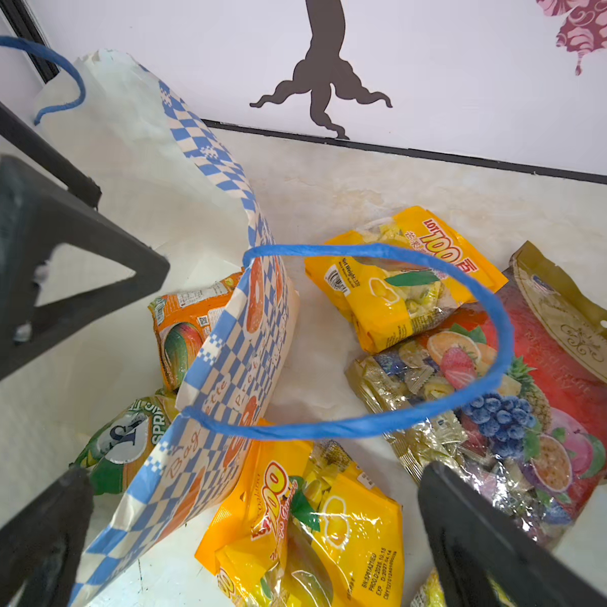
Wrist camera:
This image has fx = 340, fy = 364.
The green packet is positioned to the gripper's left.
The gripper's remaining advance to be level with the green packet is 133 millimeters.
